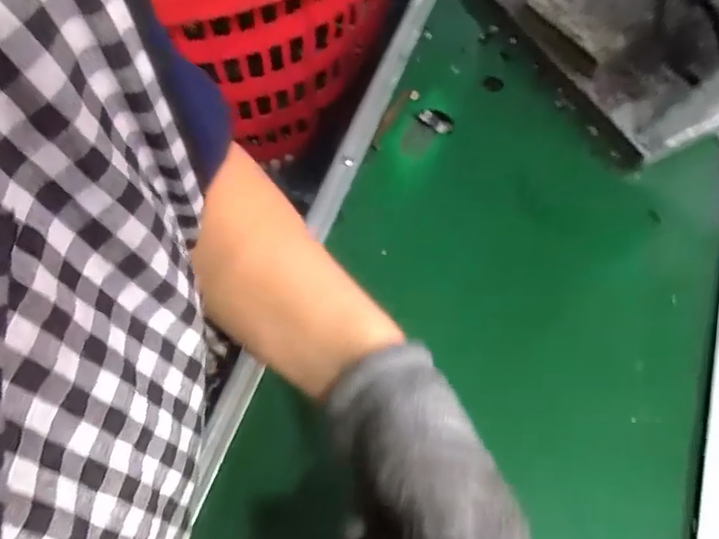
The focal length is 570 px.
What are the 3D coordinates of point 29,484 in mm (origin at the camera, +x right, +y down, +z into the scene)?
(-86, 56, 148)

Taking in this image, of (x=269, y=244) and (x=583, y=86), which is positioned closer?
(x=269, y=244)

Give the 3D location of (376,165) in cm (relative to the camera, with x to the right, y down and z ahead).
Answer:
(1.2, -7.7, 41.5)

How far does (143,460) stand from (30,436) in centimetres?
4.4

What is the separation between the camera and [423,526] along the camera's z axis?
195 mm

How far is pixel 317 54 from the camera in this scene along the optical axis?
0.522 metres

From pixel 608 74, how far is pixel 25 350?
1.324 ft

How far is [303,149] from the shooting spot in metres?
0.700

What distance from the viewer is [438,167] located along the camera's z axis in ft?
1.385

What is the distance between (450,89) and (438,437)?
0.312 m

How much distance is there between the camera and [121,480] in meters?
0.177

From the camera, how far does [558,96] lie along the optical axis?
1.364 ft

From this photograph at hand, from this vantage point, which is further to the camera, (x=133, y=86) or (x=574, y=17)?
(x=574, y=17)

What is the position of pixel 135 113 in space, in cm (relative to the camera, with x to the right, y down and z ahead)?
(-7.0, -4.9, 17.7)

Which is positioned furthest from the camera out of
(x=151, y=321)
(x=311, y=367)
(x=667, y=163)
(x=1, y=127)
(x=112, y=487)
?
(x=667, y=163)

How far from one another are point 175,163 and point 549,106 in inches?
12.41

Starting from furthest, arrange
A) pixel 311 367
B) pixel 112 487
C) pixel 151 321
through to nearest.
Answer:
pixel 311 367
pixel 151 321
pixel 112 487

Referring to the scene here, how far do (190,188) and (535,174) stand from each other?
0.287 metres

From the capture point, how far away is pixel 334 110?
0.680 m

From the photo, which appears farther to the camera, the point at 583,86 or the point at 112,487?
the point at 583,86

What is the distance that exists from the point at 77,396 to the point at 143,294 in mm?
40

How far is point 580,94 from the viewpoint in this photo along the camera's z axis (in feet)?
1.340

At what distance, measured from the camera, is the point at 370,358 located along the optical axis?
9.73 inches
